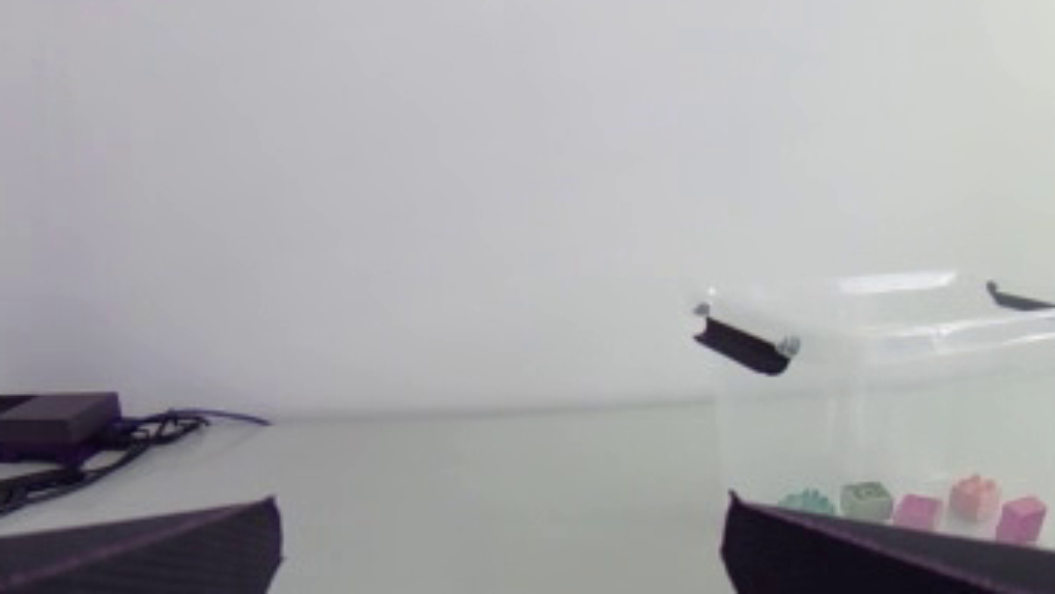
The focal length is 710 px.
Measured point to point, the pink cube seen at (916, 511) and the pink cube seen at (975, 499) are 2 inches apart.
